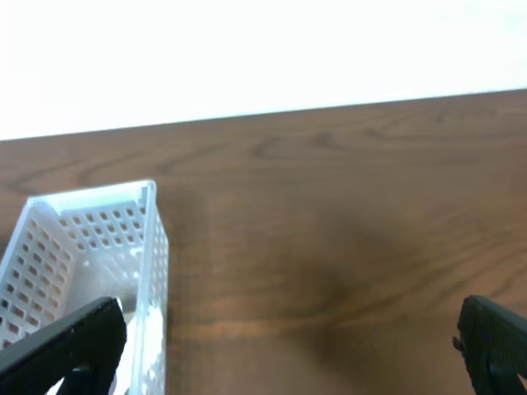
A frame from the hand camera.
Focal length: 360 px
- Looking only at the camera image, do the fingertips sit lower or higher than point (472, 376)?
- higher
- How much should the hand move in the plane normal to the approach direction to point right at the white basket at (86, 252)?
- 22.0cm to the left, 14.8cm down
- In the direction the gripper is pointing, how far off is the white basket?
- about 25.6cm
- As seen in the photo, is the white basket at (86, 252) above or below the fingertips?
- above
